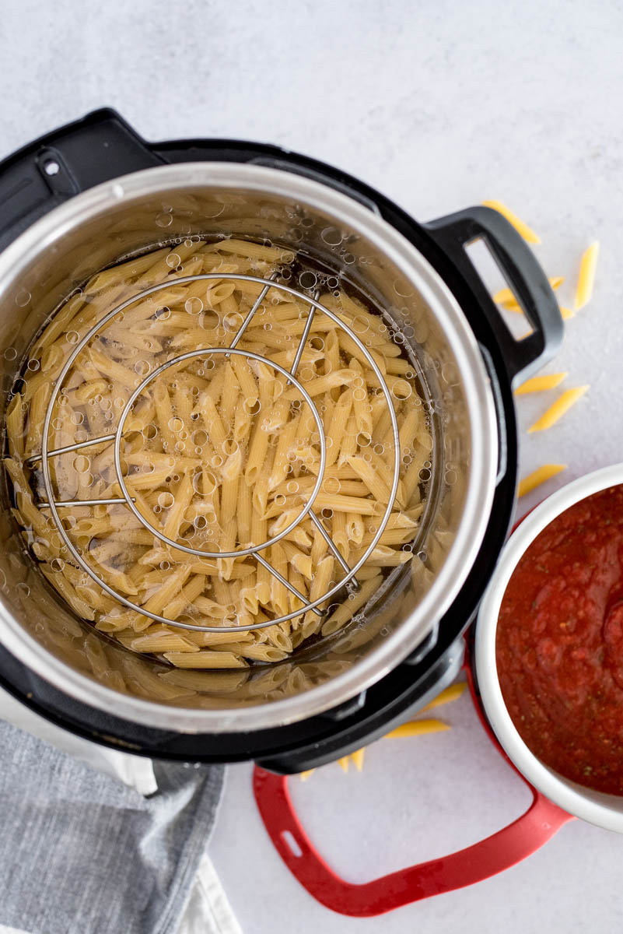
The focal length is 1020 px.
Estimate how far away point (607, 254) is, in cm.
60.5
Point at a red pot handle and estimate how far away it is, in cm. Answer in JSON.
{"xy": [412, 875], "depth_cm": 59.3}
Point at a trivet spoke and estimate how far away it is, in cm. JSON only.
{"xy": [84, 503], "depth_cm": 49.3}
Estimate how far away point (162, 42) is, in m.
0.61
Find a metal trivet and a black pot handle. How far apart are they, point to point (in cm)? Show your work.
Metal trivet: at (159, 533), depth ≈ 49.0 cm
Black pot handle: at (518, 280), depth ≈ 48.8 cm
Gap in the image plane ≈ 21.1 cm
Depth gap = 49.0 − 48.8 = 0.2 cm
Total distance = √(gap in the image plane² + depth gap²) = √(21.1² + 0.2²) = 21.1 cm
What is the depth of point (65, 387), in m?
0.49
